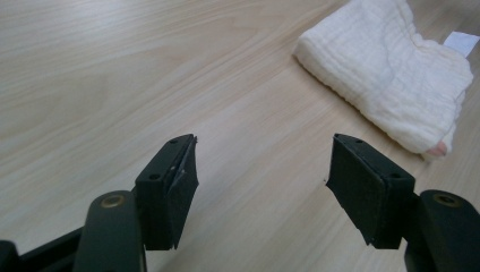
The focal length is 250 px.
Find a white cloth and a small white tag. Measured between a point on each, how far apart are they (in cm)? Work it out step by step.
White cloth: pixel (399, 75), depth ≈ 21.7 cm
Small white tag: pixel (461, 42), depth ≈ 30.9 cm
Gap in the image plane ≈ 15.3 cm
Depth gap = 30.9 - 21.7 = 9.2 cm
Straight-line distance = √(gap in the image plane² + depth gap²) = √(15.3² + 9.2²) = 17.9 cm
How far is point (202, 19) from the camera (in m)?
0.213
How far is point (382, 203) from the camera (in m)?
0.069
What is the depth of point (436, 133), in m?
0.188
